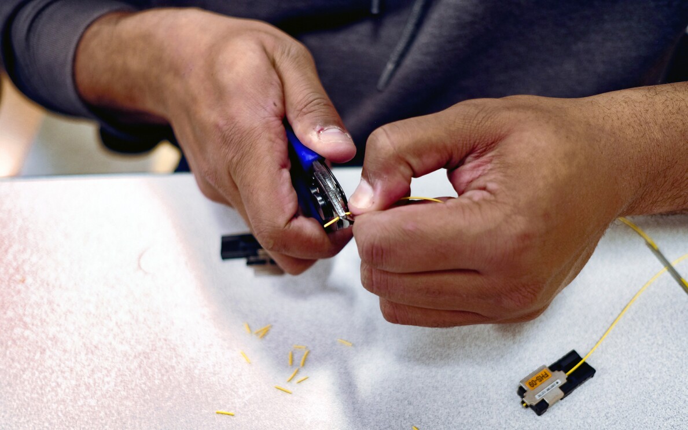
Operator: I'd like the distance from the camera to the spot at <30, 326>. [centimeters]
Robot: About 28.3 centimeters
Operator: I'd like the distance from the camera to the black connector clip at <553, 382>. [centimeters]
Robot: About 24.8 centimeters
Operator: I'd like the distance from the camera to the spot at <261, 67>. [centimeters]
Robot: About 27.4 centimeters
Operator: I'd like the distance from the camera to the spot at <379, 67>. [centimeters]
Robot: About 36.1 centimeters
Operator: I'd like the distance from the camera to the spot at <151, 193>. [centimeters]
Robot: About 33.6 centimeters
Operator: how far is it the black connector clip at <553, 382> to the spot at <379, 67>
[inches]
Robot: About 9.3 inches
